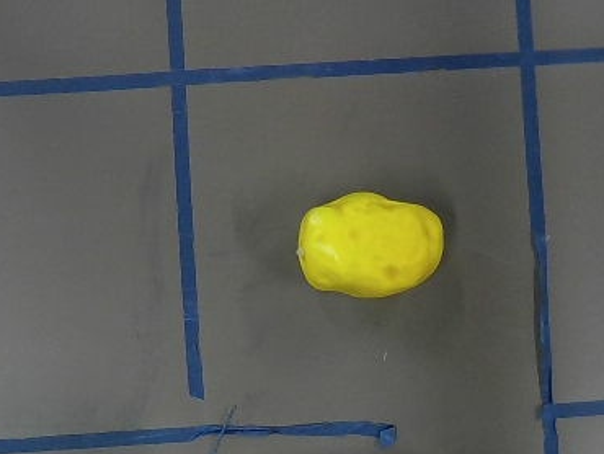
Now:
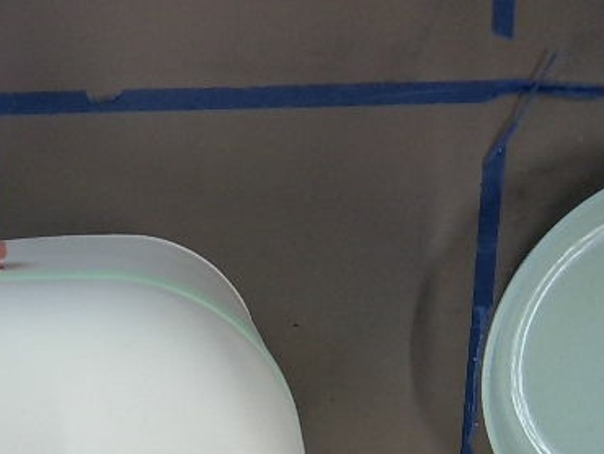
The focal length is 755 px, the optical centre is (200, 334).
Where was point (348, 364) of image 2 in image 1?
out of view
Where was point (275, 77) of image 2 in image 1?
[44, 431]
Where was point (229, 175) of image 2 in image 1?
out of view
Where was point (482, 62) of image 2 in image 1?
[185, 415]
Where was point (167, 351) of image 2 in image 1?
out of view
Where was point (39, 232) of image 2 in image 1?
out of view
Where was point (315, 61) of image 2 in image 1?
[71, 419]
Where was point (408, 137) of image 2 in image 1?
out of view
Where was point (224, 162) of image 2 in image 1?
out of view
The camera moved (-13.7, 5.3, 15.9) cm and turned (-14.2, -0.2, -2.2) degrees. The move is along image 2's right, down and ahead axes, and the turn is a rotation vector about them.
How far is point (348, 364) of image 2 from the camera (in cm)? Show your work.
Same point in image 1: out of view, so can't triangulate
Depth by eye ≈ 38.2 cm
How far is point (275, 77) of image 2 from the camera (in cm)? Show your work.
Same point in image 1: (44, 431)
Lens distortion: small
With the camera's turn undone = (44, 431) rotated by (14.2, 0.2, 2.2) degrees = (47, 237)
Disparity in x = 47 - 275 = -228 px
Pixels from centre = 47 - 200 = -153 px
Depth = (focal length × move right - pixels from centre × move ahead) / disparity = (755 × (-13.7) - (-153) × 15.9) / (-228) = (-10343.5 - (-2432.7)) / (-228) = -7910.8 / (-228) = 34.7 cm
